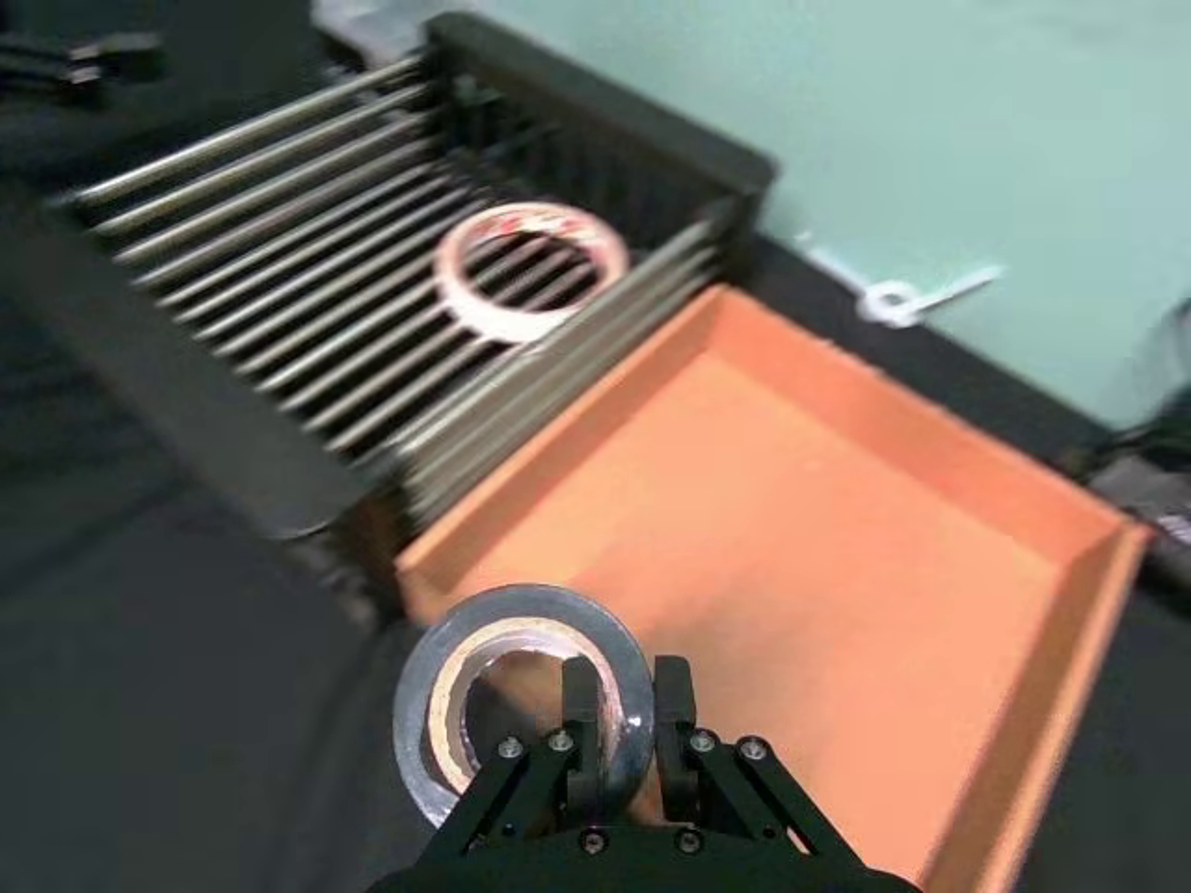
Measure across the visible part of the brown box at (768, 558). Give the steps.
Physical span ≈ 20.3 cm
Edges: (540, 434), (1075, 725)
Span in the image = √((1075 − 540)² + (725 − 434)²) = 609 px
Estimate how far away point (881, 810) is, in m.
0.247
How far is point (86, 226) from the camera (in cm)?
30.1
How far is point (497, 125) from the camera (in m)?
0.418
